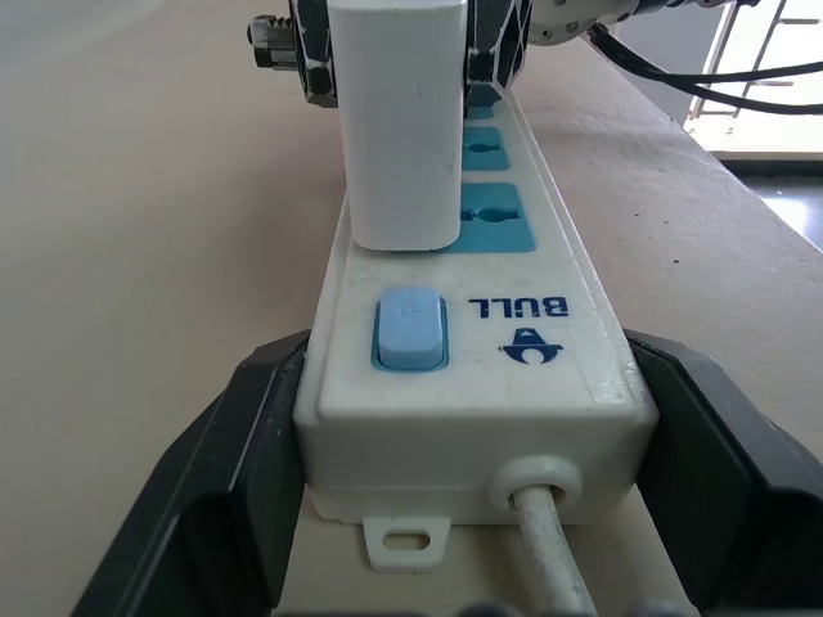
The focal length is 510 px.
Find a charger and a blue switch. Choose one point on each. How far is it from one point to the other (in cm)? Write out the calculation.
Charger: pixel (395, 121), depth ≈ 8.7 cm
Blue switch: pixel (408, 330), depth ≈ 8.4 cm
Gap across the image ≈ 3.6 cm
Depth gap = 8.7 - 8.4 = 0.3 cm
Total distance = √(gap across the image² + depth gap²) = √(3.6² + 0.3²) = 3.6 cm
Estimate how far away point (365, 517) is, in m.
0.09
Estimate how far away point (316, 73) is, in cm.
10.2
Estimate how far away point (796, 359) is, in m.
0.13
